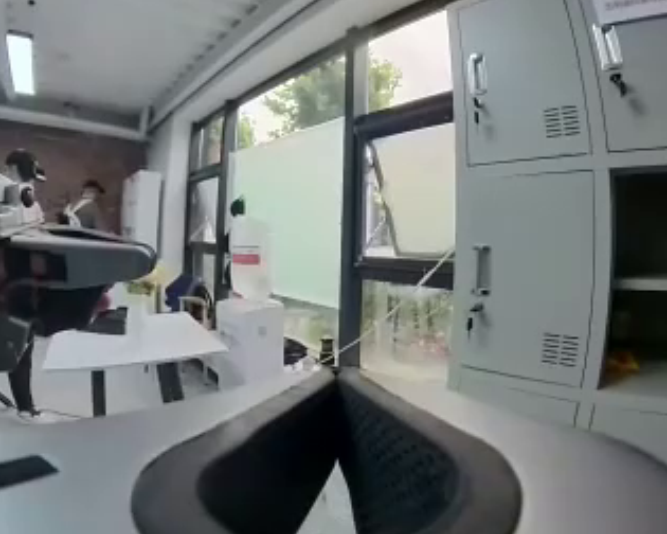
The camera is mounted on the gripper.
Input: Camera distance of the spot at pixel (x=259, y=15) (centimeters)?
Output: The camera is 183 centimeters from the spot at pixel (x=259, y=15).
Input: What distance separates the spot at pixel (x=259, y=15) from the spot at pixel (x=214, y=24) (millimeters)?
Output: roughly 518 millimeters
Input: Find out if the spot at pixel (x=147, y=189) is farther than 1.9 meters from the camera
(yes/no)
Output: Yes.
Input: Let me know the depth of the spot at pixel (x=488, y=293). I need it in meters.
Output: 0.66 meters from the camera.
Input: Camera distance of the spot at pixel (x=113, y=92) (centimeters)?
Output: It's roughly 310 centimeters from the lens.
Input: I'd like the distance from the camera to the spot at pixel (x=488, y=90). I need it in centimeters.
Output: Close to 61 centimeters.
